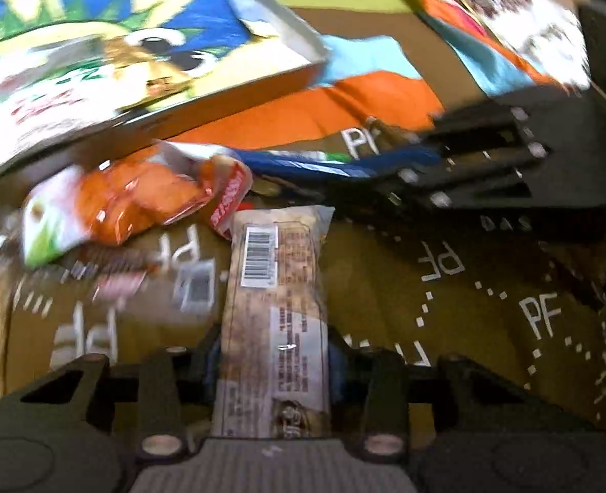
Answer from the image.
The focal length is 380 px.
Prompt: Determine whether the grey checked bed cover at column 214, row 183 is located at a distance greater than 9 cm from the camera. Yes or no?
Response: Can't see any grey checked bed cover.

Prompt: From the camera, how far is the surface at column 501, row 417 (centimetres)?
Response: 6.5

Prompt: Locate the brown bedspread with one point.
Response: column 500, row 297

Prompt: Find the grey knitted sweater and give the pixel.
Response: Grey knitted sweater not visible.

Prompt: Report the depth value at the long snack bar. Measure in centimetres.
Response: 13.9

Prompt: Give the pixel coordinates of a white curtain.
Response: No white curtain in this image.

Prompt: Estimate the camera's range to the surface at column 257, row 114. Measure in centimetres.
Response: 26.9

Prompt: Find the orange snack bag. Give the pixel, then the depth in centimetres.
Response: column 138, row 200, 17.5 cm

